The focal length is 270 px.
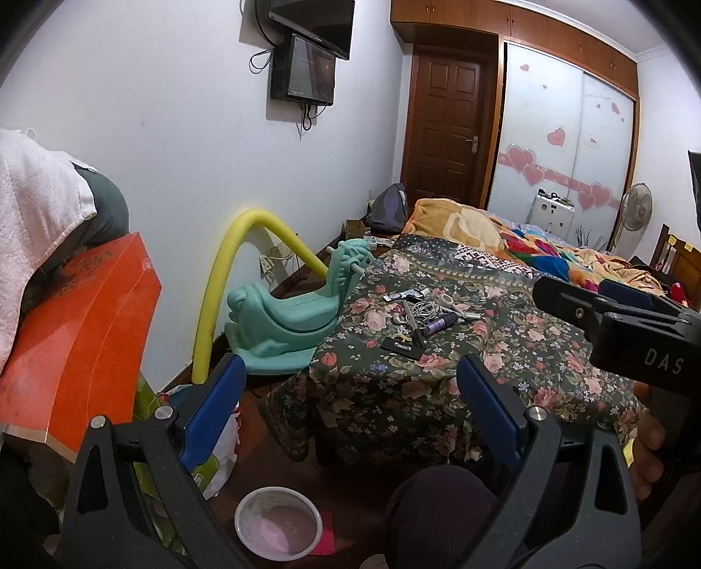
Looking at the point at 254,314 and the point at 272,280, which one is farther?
the point at 272,280

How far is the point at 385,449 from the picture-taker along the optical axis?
1.387ft

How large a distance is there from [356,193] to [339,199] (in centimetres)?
34.6

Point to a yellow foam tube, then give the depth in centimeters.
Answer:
[217,271], 85.2 centimeters

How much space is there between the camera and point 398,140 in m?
2.726

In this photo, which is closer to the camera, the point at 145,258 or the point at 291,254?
the point at 145,258

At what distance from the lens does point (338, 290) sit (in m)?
1.008

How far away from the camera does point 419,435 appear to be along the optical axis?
39.3 centimetres

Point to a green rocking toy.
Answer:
(285, 315)

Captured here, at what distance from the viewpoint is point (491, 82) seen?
6.467ft

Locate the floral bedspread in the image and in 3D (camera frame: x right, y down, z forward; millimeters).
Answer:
(394, 385), at (68, 161, 391)

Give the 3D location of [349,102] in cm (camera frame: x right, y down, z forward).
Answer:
(-1.2, -116.7, 146.4)

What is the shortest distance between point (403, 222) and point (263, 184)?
1434 millimetres

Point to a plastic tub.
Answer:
(278,523)

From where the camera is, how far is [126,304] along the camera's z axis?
0.200 metres

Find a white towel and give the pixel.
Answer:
(35, 206)

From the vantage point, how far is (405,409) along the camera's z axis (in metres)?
0.394

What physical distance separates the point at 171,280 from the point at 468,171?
9.606 feet

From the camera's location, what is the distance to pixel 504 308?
0.603 metres

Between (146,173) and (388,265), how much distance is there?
699 millimetres

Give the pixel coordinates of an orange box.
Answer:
(83, 350)

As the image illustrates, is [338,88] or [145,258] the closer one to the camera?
[145,258]

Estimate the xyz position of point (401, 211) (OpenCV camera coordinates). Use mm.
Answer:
(428, -601, 2188)
